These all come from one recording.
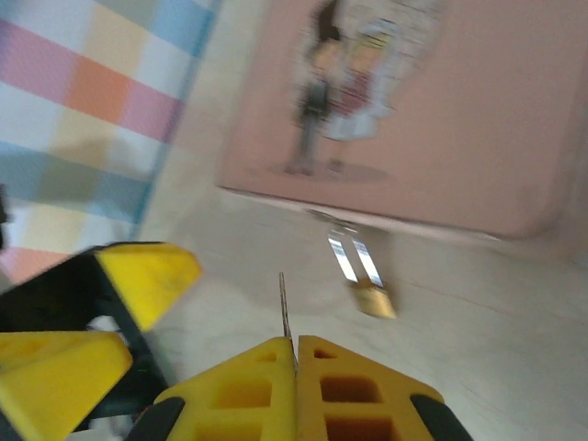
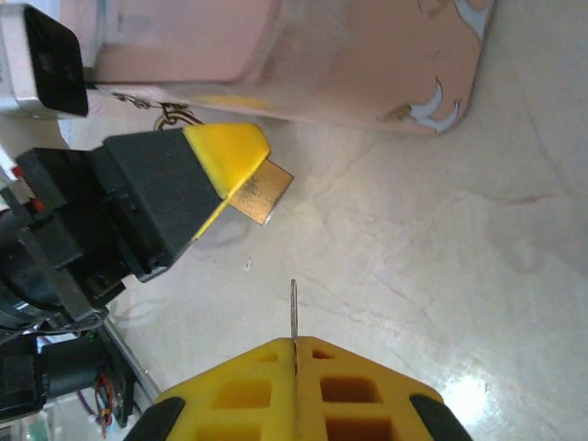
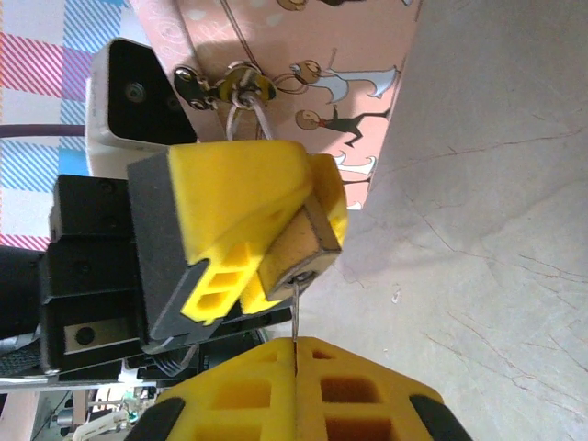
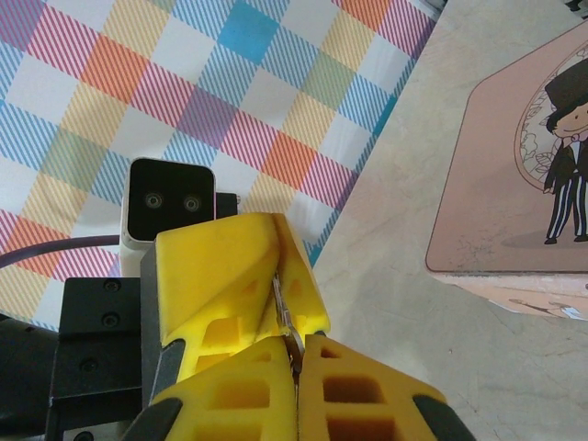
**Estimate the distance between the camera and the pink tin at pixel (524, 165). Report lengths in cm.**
22.7 cm.

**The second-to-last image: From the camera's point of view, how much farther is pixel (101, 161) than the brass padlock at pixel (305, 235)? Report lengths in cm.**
6.4 cm.

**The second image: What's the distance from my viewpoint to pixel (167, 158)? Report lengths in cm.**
14.9 cm.

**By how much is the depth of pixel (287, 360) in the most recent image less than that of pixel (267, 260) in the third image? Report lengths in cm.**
2.5 cm.

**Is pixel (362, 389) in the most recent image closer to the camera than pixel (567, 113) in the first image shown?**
Yes.

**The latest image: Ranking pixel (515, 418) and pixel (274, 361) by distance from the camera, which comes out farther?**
Pixel (515, 418).

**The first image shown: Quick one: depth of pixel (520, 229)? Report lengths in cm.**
12.8 cm.

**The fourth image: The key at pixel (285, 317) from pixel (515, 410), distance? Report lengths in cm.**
25.3 cm.

